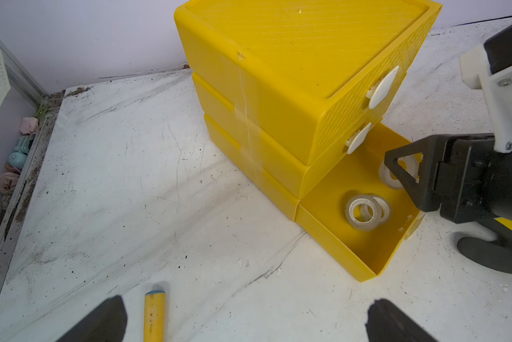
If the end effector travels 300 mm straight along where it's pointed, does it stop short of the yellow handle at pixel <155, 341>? No.
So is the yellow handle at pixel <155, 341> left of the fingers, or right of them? Left.
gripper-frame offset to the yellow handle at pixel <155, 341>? 113 mm left, 219 mm down, 120 mm forward.
